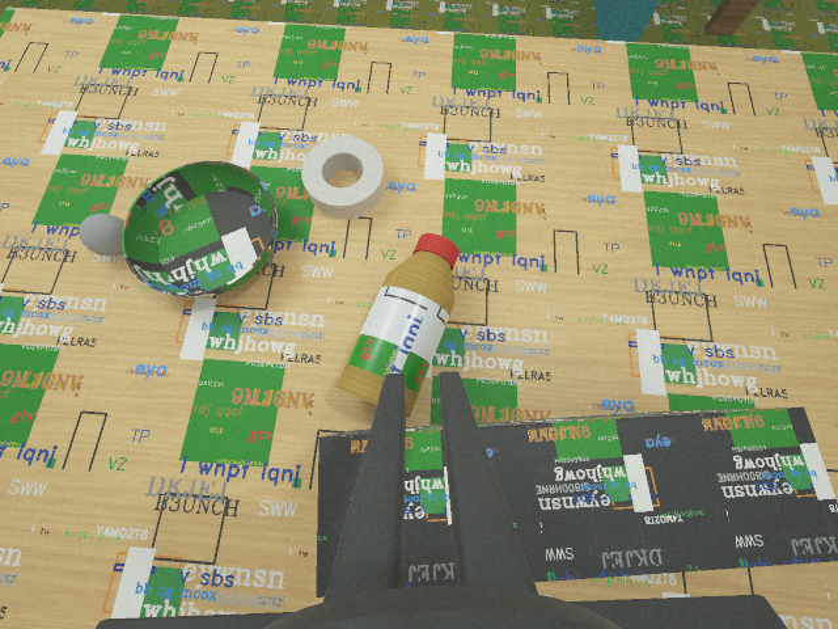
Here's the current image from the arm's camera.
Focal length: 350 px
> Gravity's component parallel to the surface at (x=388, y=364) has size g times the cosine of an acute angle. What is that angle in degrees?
83
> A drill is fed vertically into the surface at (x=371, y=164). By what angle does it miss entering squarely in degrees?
0
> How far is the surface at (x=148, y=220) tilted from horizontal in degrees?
63
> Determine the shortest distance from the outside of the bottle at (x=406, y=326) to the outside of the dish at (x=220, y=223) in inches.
3.3
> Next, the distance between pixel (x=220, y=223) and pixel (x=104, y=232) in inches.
2.9
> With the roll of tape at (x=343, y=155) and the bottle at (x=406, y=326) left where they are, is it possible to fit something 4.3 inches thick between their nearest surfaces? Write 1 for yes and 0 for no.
0
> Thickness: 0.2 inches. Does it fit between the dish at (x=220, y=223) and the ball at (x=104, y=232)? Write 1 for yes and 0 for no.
1
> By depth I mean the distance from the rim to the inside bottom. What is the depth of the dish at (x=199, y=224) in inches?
0.8
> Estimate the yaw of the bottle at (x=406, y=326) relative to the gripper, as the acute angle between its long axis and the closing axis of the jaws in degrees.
66
